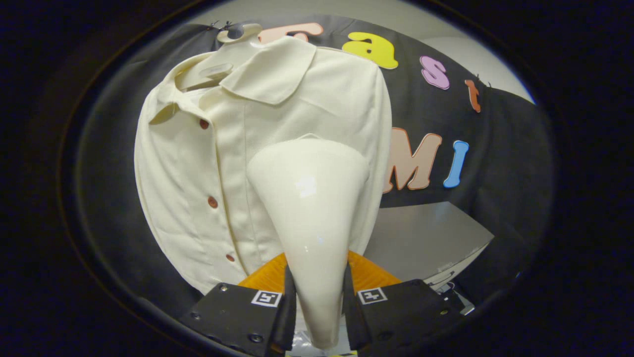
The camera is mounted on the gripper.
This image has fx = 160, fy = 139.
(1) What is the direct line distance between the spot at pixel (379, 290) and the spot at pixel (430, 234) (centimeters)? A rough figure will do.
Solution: Around 41 cm
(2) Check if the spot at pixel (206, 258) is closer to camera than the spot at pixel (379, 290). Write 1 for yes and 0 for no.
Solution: 0
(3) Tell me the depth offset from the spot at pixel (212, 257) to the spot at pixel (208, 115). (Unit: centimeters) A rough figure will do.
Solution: Around -6 cm
